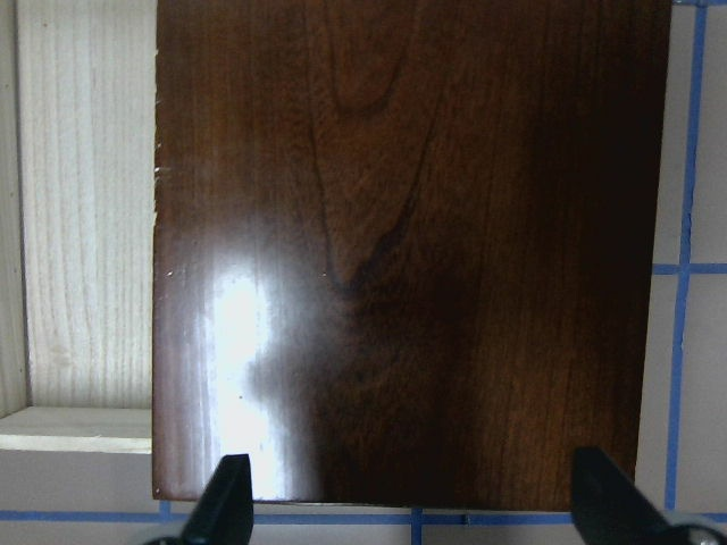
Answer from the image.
Q1. Can you measure the surface at [97, 237] to the surface at [58, 109]?
A) 19.6 centimetres
B) 33.1 centimetres
C) 11.5 centimetres
D) 6.8 centimetres
A1. C)

Q2. the depth at the drawer seen at [85, 227]?
A) 45.9 centimetres
B) 27.0 centimetres
A2. A)

Q3. Work out how far the surface at [97, 237] is from the camera's viewpoint.
A) 17.2 centimetres
B) 74.9 centimetres
C) 45.9 centimetres
D) 28.1 centimetres
A3. C)

Q4. What's nearer the camera in this picture, the surface at [515, 126] or the surface at [82, 317]?
A) the surface at [82, 317]
B) the surface at [515, 126]
A4. B)

Q5. Please tell me the depth of the surface at [58, 109] as seen from the camera.
A) 45.3 centimetres
B) 95.7 centimetres
A5. A)

Q6. Compare the surface at [570, 76] with the surface at [43, 326]: which one is closer to the camera?
A) the surface at [570, 76]
B) the surface at [43, 326]
A6. A)

Q7. How much distance separates the camera from the surface at [625, 17]?
A) 24.1 centimetres
B) 40.1 centimetres
C) 8.7 centimetres
D) 14.4 centimetres
A7. A)

